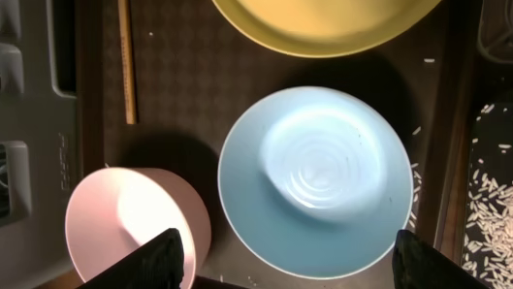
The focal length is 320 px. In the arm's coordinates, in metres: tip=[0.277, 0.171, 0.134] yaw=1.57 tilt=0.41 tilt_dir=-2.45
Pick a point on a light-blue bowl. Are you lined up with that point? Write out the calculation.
Light-blue bowl: at (316, 172)
Spot straight below the gripper: (337, 168)
Error right in the image ~ -0.015 m
Error up in the image ~ -0.004 m
Image right, in the arm's axes = (cos(yaw), sin(yaw)) = (cos(1.57), sin(1.57)) = (0.001, 1.000)
Image up, in the arm's axes = (-sin(yaw), cos(yaw)) = (-1.000, 0.001)
Move = error right * image right + error up * image up = -0.015 * (0.001, 1.000) + (-0.004) * (-1.000, 0.001) = (0.004, -0.015) m
Target = tip + move = (0.277, 0.171) + (0.004, -0.015) = (0.281, 0.156) m
Length of the move = sqrt(0.004**2 + (-0.015)**2) = 0.016 m
Lined up (within 0.02 m)? 0.016 < 0.02, so yes
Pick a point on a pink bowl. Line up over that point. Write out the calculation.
Pink bowl: at (130, 203)
Spot straight below the gripper: (337, 168)
Error right in the image ~ -0.186 m
Error up in the image ~ -0.044 m
Image right, in the arm's axes = (cos(yaw), sin(yaw)) = (cos(1.57), sin(1.57)) = (0.001, 1.000)
Image up, in the arm's axes = (-sin(yaw), cos(yaw)) = (-1.000, 0.001)
Move = error right * image right + error up * image up = -0.186 * (0.001, 1.000) + (-0.044) * (-1.000, 0.001) = (0.044, -0.186) m
Target = tip + move = (0.277, 0.171) + (0.044, -0.186) = (0.321, -0.015) m
Length of the move = sqrt(0.044**2 + (-0.186)**2) = 0.191 m
Already lined up (within 0.02 m)? 0.191 >= 0.02, so no
